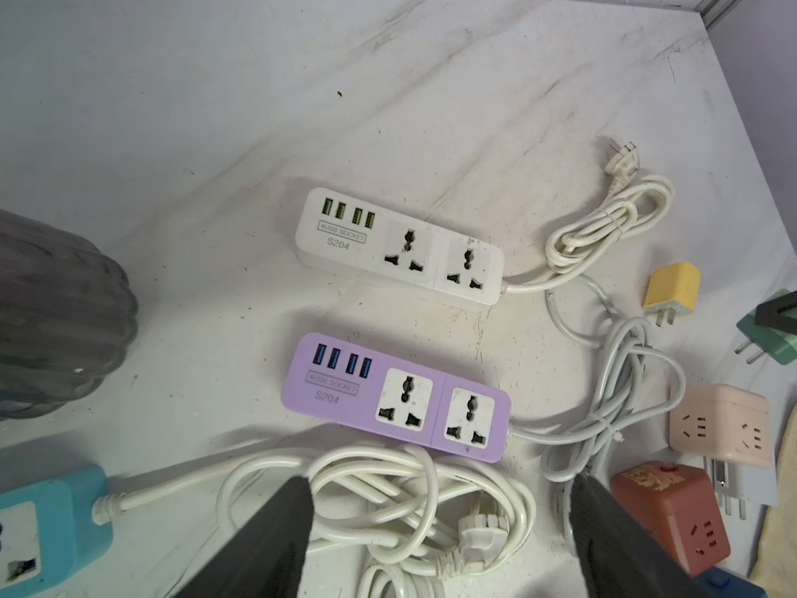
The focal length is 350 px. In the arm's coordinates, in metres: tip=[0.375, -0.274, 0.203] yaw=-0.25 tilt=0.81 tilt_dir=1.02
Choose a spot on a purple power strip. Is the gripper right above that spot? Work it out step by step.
Purple power strip: at (395, 397)
Where the gripper would land: (378, 446)
Error right in the image ≈ 0.009 m
Error up in the image ≈ 0.030 m
Image right, in the arm's axes = (cos(yaw), sin(yaw)) = (cos(-0.25), sin(-0.25)) = (0.969, -0.247)
Image up, in the arm's axes = (-sin(yaw), cos(yaw)) = (0.247, 0.969)
Move = error right * image right + error up * image up = 0.009 * (0.969, -0.247) + 0.030 * (0.247, 0.969) = (0.016, 0.027) m
New position = tip + move = (0.375, -0.274) + (0.016, 0.027) = (0.391, -0.247) m
Length of the move = sqrt(0.016^2 + 0.027^2) = 0.031 m
Lined up (within 0.02 m)? 0.031 >= 0.02, so no
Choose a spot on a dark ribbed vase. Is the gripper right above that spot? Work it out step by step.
Dark ribbed vase: at (33, 323)
Where the gripper would land: (378, 446)
Error right in the image ≈ -0.161 m
Error up in the image ≈ 0.056 m
Image right, in the arm's axes = (cos(yaw), sin(yaw)) = (cos(-0.25), sin(-0.25)) = (0.969, -0.247)
Image up, in the arm's axes = (-sin(yaw), cos(yaw)) = (0.247, 0.969)
Move = error right * image right + error up * image up = -0.161 * (0.969, -0.247) + 0.056 * (0.247, 0.969) = (-0.142, 0.094) m
New position = tip + move = (0.375, -0.274) + (-0.142, 0.094) = (0.233, -0.180) m
Length of the move = sqrt((-0.142)^2 + 0.094^2) = 0.170 m
Lined up (within 0.02 m)? 0.170 >= 0.02, so no
